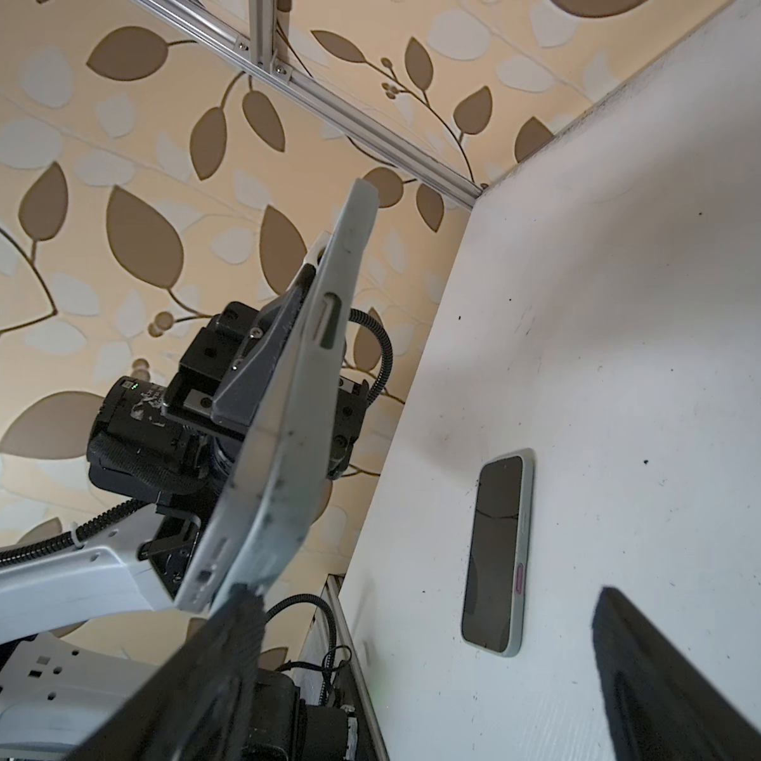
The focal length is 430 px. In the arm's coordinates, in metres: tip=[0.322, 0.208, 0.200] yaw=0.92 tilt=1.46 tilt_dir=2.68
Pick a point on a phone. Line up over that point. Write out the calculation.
Phone: at (493, 611)
Where the gripper would land: (421, 613)
Offset right in the picture ≈ -0.193 m (measured in the arm's xy plane; from this camera angle, the point appears right of the landing spot)
Offset up in the picture ≈ 0.110 m
Picture right, in the arm's axes = (cos(yaw), sin(yaw)) = (cos(0.92), sin(0.92)) = (0.606, 0.796)
Picture up, in the arm's axes = (-sin(yaw), cos(yaw)) = (-0.796, 0.606)
Move = offset right × picture right + offset up × picture up = -0.193 × (0.606, 0.796) + 0.110 × (-0.796, 0.606) = (-0.205, -0.087) m
Target = tip + move = (0.322, 0.208) + (-0.205, -0.087) = (0.117, 0.121) m
Distance to move = √((-0.205)² + (-0.087)²) = 0.223 m
Lined up to begin with (within 0.02 m)? 0.223 ≥ 0.02, so no
